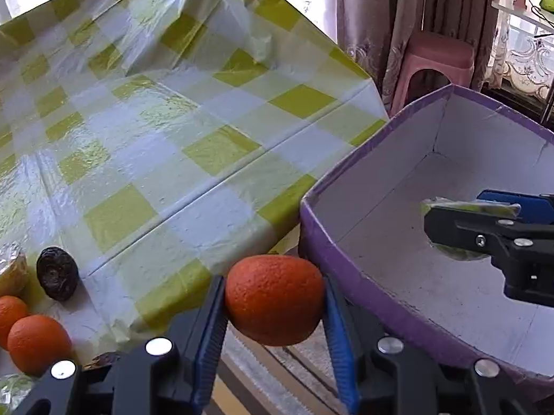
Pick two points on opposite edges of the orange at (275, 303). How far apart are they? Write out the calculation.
Physical size ≈ 3.3 cm
Edge pixels: (275, 254), (275, 346)
Apparent size = 346 − 254 = 92 px
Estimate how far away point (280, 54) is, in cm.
38.5
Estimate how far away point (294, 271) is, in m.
0.110
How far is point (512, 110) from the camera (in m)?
0.328
